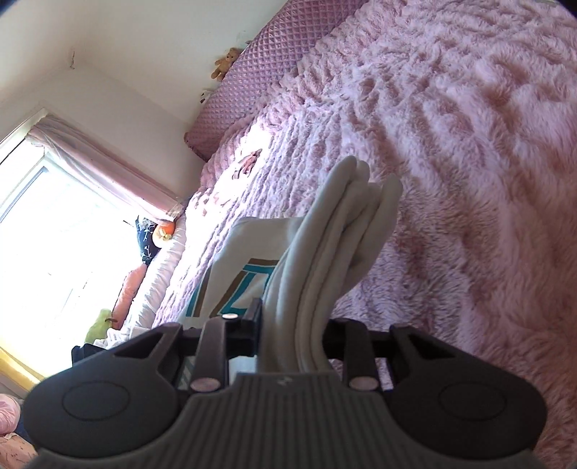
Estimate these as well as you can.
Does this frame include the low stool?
No
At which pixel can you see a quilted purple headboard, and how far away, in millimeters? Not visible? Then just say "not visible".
(x=260, y=72), 1606 mm
